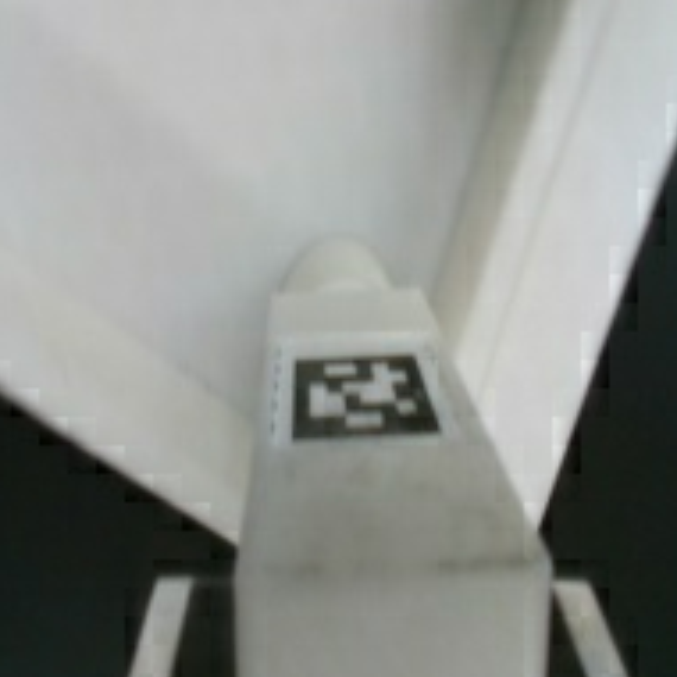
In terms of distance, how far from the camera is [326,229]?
141 millimetres

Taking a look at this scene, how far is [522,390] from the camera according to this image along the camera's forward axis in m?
0.122

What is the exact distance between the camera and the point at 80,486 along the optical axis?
0.150m

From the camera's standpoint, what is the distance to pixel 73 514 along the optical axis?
0.152m

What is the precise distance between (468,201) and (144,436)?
0.266 feet

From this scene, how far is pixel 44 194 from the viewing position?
136 millimetres

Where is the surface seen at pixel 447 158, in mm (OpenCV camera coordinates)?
(27, -25, 139)

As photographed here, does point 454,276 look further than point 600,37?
Yes

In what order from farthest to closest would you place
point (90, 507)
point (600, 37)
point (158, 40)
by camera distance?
point (90, 507) → point (158, 40) → point (600, 37)

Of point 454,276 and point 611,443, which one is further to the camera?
point 611,443

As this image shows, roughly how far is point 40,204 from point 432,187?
0.315 ft

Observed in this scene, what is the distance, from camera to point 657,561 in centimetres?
16.4

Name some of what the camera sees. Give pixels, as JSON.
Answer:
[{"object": "leg", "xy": [368, 432]}]

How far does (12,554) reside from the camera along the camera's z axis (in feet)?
0.502

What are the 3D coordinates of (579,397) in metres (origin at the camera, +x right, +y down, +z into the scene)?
(0.052, 0.007, 0.123)

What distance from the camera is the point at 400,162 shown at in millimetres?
139

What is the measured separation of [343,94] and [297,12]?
0.015 metres
